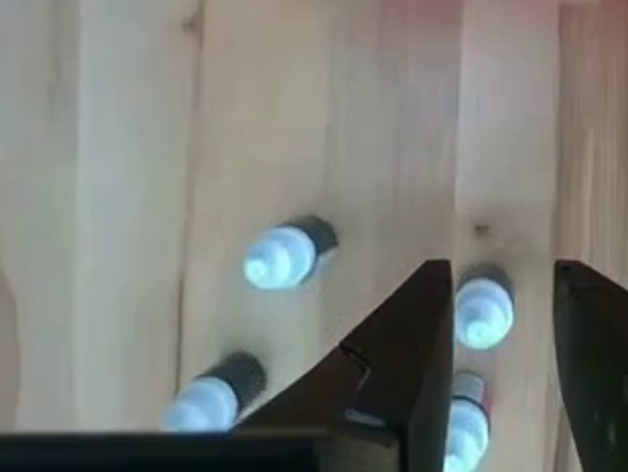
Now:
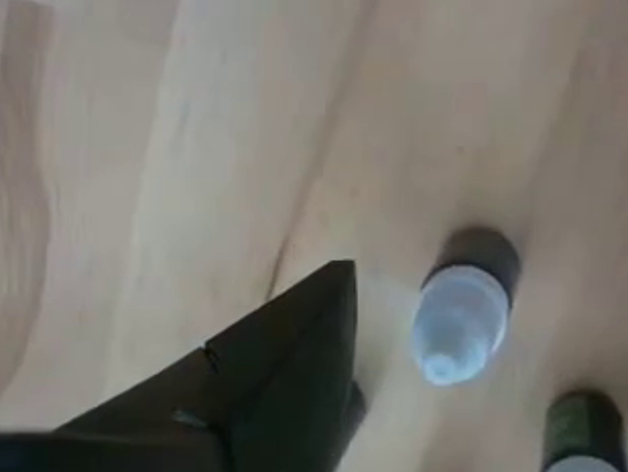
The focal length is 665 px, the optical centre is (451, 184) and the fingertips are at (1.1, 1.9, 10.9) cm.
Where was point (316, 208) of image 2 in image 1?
[197, 241]
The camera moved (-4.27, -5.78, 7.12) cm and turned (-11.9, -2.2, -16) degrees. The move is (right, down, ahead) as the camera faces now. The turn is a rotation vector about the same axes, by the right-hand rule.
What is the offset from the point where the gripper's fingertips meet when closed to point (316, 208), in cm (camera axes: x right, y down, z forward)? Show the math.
Match in image 1: (197, 241)
Lens distortion: small
Corrected for the turn = (197, 241) rotated by (11.9, 2.2, 16) degrees = (236, 35)
Parallax in y = 35 - 208 = -173 px
Pixels from centre = 35 - 184 = -149 px
Depth = (focal length * move down - pixels from centre * move ahead) / parallax = (665 * (-5.78) - (-149) * 7.12) / (-173) = (-3843.7 - (-1060.88)) / (-173) = -2782.82 / (-173) = 16.1 cm
Right of the camera = (x - centre x) * depth / focal length = (316 - 451) * 16.1 / 665 = -3.3 cm
Down from the camera = (y - centre y) * depth / focal length = (208 - 184) * 16.1 / 665 = 0.6 cm
From the fingertips = (right, down, depth) - fingertips = (-3.3, 0.6, 16.1) - (1.1, 1.9, 10.9) = (-4.4, -1.3, 5.2) cm
Would the fingertips close on that exact spot? no
